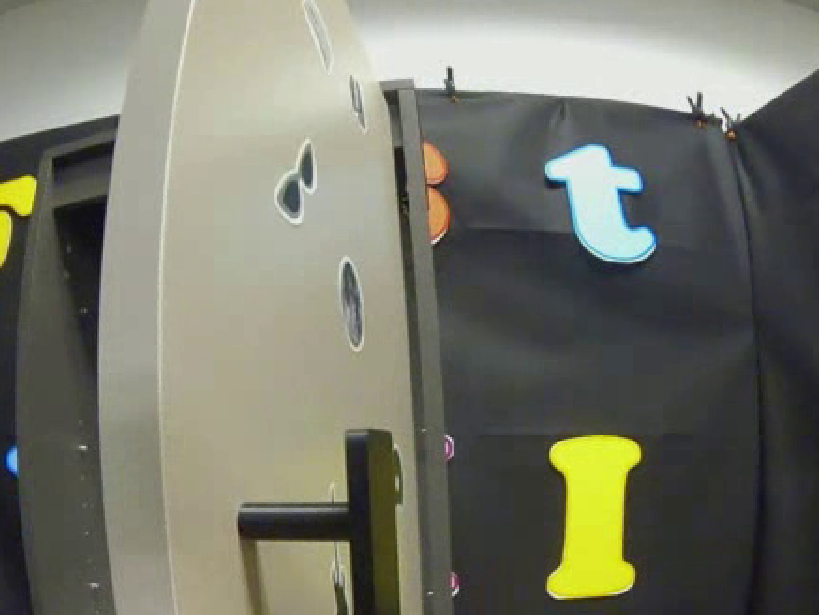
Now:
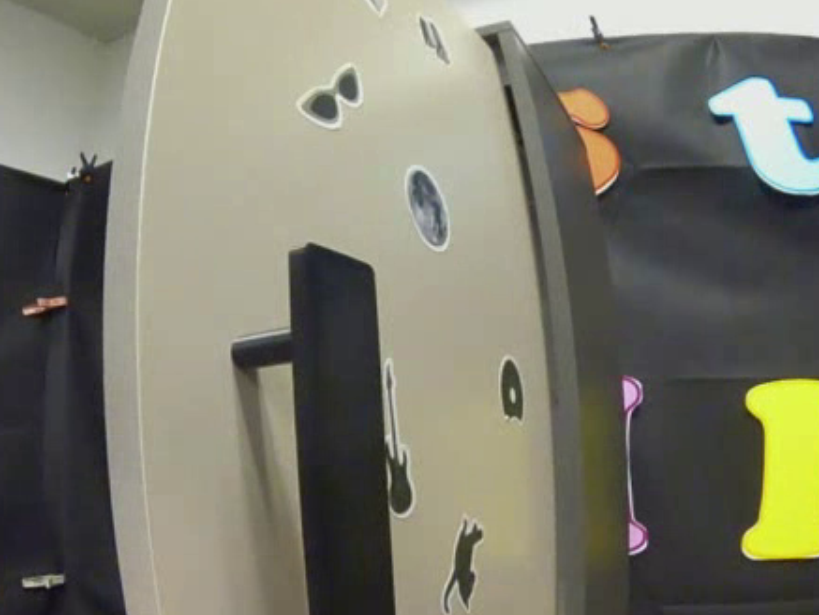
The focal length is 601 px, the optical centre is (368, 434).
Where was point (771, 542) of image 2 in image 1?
[574, 583]
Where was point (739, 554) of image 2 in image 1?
[544, 594]
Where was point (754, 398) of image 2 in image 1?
[557, 453]
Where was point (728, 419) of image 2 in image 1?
[532, 472]
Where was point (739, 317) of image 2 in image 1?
[546, 375]
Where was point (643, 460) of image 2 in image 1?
[456, 512]
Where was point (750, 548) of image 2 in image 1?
[555, 589]
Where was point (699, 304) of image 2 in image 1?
[509, 362]
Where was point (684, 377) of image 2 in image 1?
[493, 433]
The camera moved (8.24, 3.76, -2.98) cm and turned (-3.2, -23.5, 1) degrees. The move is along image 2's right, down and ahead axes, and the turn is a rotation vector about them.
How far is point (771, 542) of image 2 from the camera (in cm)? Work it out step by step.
In image 1: (574, 583)
Lens distortion: too large to triangulate
Depth by eye ≈ 80.2 cm
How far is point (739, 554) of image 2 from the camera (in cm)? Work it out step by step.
In image 1: (544, 594)
Lens distortion: too large to triangulate
Depth by eye ≈ 82.4 cm
